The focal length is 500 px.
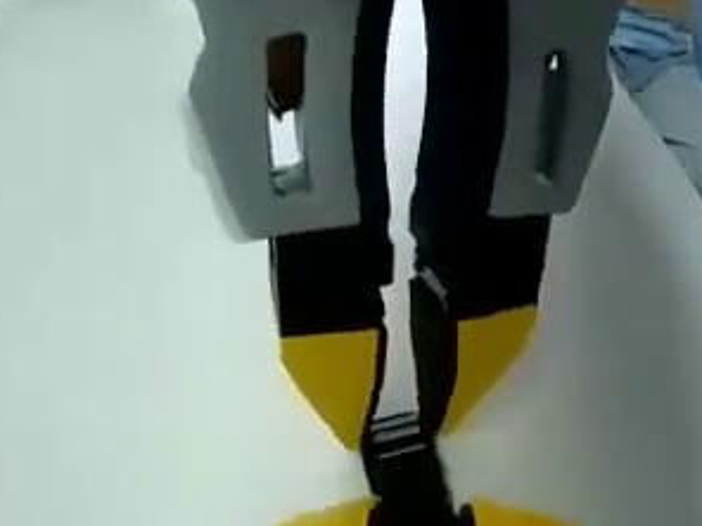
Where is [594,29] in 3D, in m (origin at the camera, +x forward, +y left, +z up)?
(0.079, -0.045, 0.045)

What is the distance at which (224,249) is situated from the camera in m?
0.195

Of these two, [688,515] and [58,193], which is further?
[58,193]

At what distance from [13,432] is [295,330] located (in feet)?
0.403

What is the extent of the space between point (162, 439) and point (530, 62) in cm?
14.1

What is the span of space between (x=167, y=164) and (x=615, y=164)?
22.7cm

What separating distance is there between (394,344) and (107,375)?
10.0 centimetres

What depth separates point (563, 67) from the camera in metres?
0.085

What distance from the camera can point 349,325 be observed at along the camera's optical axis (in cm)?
10.2

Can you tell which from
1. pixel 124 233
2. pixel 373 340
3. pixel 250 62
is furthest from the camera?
pixel 124 233

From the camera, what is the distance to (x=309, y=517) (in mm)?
97

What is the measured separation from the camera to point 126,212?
21.3 cm

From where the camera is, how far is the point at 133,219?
0.210 m

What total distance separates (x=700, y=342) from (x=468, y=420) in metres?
0.097

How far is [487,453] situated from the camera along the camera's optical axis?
0.134m

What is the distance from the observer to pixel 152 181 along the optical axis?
22.8cm

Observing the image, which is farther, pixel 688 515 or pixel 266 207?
pixel 688 515

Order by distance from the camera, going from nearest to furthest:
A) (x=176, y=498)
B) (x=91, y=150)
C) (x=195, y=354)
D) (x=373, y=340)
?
(x=373, y=340) → (x=176, y=498) → (x=195, y=354) → (x=91, y=150)

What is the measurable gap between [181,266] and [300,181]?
11.6 centimetres

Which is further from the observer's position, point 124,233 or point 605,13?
point 124,233

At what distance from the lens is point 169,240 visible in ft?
0.655

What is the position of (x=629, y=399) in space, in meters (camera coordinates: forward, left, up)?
(0.141, -0.090, -0.045)

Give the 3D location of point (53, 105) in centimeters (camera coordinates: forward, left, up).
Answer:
(30.1, 21.5, 11.1)
